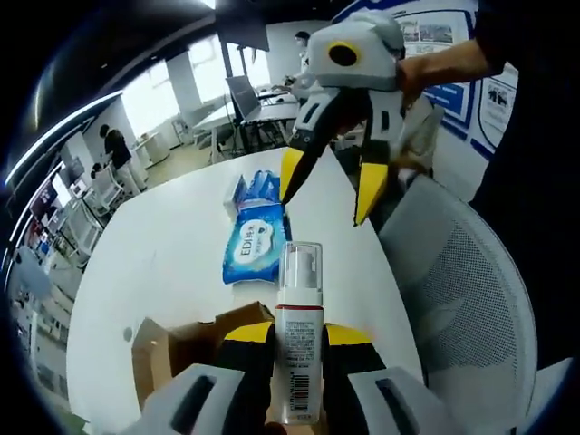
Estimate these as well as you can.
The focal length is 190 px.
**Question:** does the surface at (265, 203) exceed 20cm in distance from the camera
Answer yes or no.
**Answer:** yes

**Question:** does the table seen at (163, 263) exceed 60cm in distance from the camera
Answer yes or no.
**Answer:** no

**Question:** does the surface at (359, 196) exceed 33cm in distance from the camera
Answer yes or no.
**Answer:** no

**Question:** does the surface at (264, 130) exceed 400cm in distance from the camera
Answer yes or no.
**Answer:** no

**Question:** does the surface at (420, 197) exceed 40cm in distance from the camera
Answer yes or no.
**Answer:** no

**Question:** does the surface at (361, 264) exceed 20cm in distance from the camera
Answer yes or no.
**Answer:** yes

